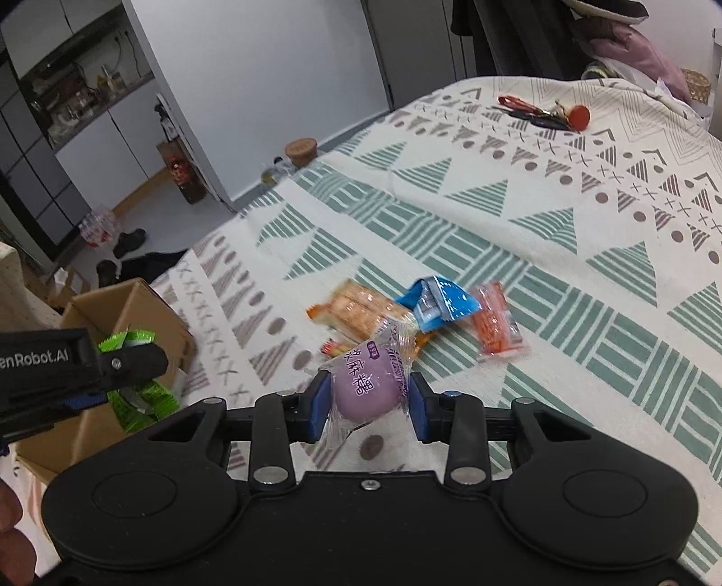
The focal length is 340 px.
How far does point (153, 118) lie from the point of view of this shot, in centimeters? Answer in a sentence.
From the lens, point (153, 118) is about 171.0 centimeters away.
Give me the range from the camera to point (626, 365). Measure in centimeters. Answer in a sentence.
From where the picture was taken, point (626, 365) is about 17.6 centimeters away.
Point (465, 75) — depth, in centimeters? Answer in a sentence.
The distance between the lens and point (465, 75) is 106.9 centimeters.
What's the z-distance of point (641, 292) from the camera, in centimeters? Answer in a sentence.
The distance from the camera to point (641, 292) is 20.3 centimeters.
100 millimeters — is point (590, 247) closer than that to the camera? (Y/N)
N.
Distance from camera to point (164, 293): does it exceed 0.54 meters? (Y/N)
N.
